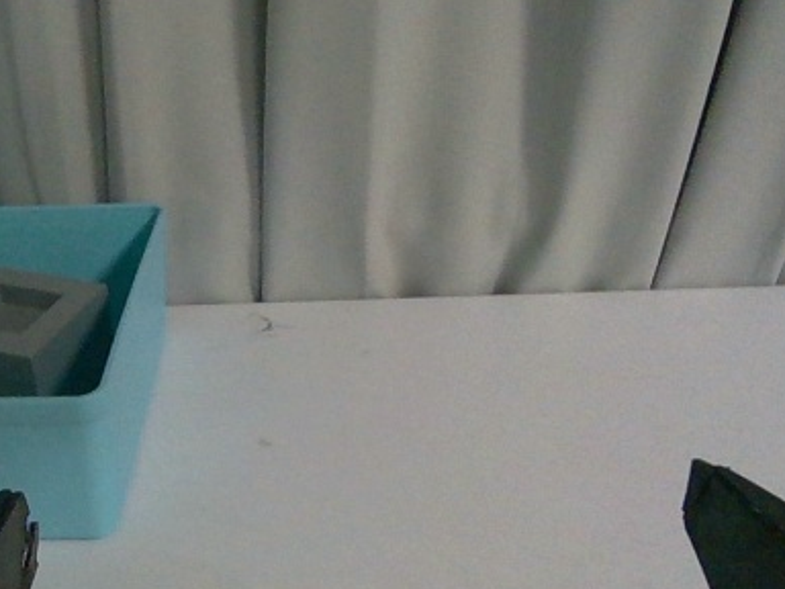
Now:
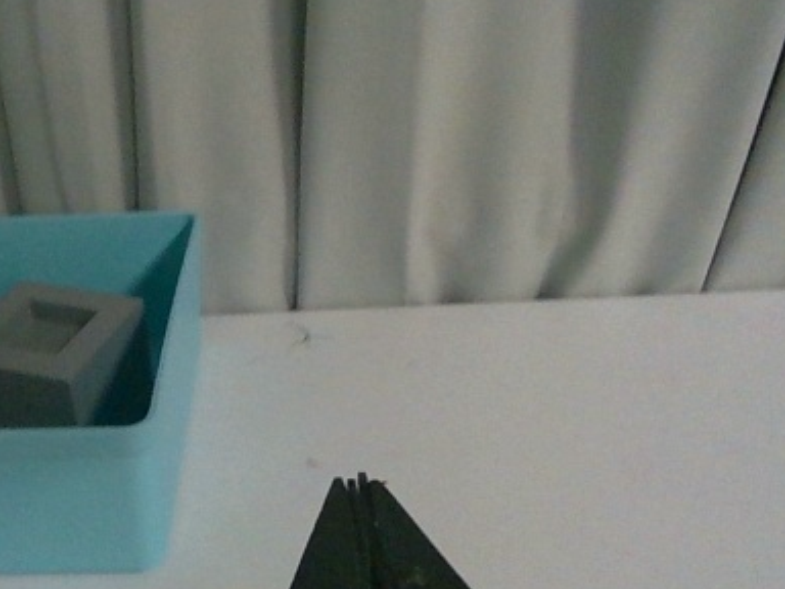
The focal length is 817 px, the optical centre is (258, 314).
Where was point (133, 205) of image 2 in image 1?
[103, 199]
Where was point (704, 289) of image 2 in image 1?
[653, 286]
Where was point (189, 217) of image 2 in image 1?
[154, 209]
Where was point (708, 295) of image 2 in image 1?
[656, 292]
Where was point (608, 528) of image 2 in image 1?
[541, 505]
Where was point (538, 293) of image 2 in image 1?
[494, 288]
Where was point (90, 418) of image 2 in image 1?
[50, 391]
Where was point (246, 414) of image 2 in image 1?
[205, 397]
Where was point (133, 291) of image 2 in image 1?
[99, 278]
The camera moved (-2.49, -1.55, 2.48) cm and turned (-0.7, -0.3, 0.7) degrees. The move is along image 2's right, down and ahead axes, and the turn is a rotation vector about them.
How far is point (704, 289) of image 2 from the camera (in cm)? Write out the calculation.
Same point in image 1: (653, 286)
Lens distortion: small
Without the rotation = (653, 286) rotated by (0.7, 0.3, -0.7) degrees = (658, 271)
Parallax in x = 658 − 704 = -46 px
Pixels from centre = 658 − 258 = 400 px
Depth = (focal length × move right − pixels from centre × move ahead) ÷ parallax = (817 × (-2.49) − 400 × 2.48) ÷ (-46) = (-2034.33 − 992) ÷ (-46) = -3026.33 ÷ (-46) = 65.8 cm
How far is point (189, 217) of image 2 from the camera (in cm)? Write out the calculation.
Same point in image 1: (154, 209)
Lens distortion: small
Without the rotation = (154, 209) rotated by (0.7, 0.3, -0.7) degrees = (157, 200)
Parallax in x = 157 − 189 = -32 px
Pixels from centre = 157 − 258 = -101 px
Depth = (focal length × move right − pixels from centre × move ahead) ÷ parallax = (817 × (-2.49) − (-101) × 2.48) ÷ (-32) = (-2034.33 − (-250.48)) ÷ (-32) = -1783.85 ÷ (-32) = 55.7 cm
